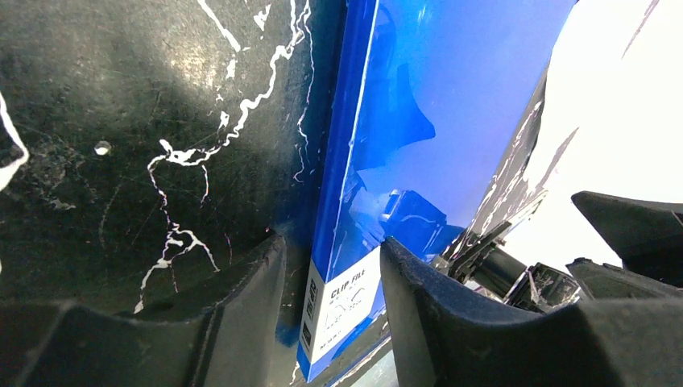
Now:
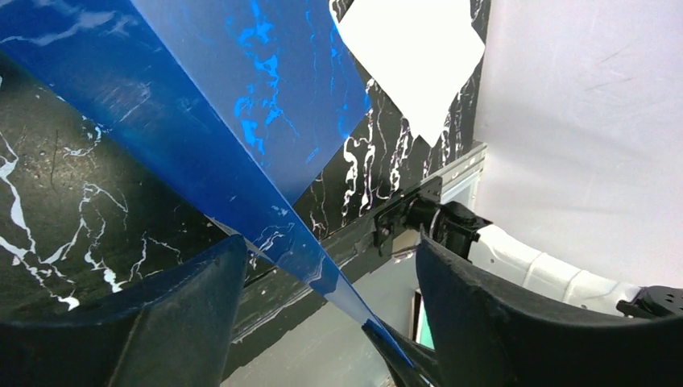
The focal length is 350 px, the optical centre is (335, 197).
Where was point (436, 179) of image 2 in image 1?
[506, 225]
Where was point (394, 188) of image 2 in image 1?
[479, 235]
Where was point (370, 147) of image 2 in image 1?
[493, 187]
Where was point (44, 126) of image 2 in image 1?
[134, 77]
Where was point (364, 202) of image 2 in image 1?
[455, 251]
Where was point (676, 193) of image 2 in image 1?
out of view
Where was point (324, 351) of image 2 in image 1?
out of view
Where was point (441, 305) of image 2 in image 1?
on the gripper
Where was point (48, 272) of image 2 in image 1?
out of view
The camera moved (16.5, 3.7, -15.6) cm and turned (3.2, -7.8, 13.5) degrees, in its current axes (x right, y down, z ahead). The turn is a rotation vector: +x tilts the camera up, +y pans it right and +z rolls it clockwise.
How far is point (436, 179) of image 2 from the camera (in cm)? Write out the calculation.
Match in image 1: (506, 225)
Lens distortion: small
With the camera's turn undone = (506, 225) rotated by (-3.2, 7.8, -13.5) degrees = (574, 198)
Disparity in x = 574 - 436 = 138 px
Pixels from centre = 574 - 335 = 239 px
Depth = (focal length × move right - pixels from centre × move ahead) / disparity = (350 × 16.5 - 239 × (-15.6)) / 138 = (5775 - (-3728.4)) / 138 = 9503.4 / 138 = 68.9 cm
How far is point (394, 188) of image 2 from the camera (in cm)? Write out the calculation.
Match in image 1: (479, 235)
Lens distortion: small
With the camera's turn undone = (479, 235) rotated by (-3.2, 7.8, -13.5) degrees = (547, 215)
Disparity in x = 547 - 394 = 153 px
Pixels from centre = 547 - 335 = 212 px
Depth = (focal length × move right - pixels from centre × move ahead) / disparity = (350 × 16.5 - 212 × (-15.6)) / 153 = (5775 - (-3307.2)) / 153 = 9082.2 / 153 = 59.4 cm
